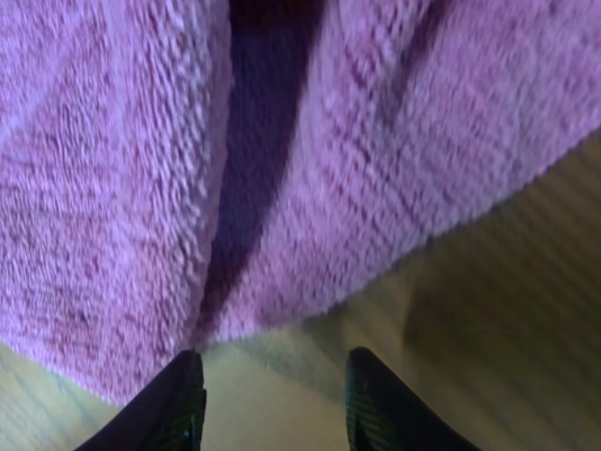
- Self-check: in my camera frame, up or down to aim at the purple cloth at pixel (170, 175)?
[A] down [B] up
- B
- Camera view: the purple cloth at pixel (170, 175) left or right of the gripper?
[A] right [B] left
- B
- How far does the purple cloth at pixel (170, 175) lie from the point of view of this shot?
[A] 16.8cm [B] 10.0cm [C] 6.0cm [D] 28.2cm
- B
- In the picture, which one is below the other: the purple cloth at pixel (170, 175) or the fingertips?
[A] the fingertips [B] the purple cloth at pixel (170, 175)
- A
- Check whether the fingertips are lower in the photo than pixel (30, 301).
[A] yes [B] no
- A
